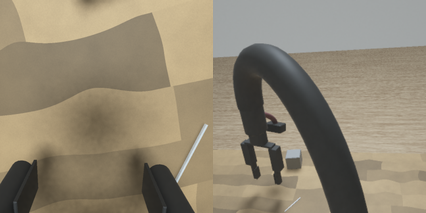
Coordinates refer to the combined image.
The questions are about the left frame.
Give me the fingertip distance to the driver bit at [191, 152]. (in centimeters) Answer in a sentence.
It's 9.6 cm.
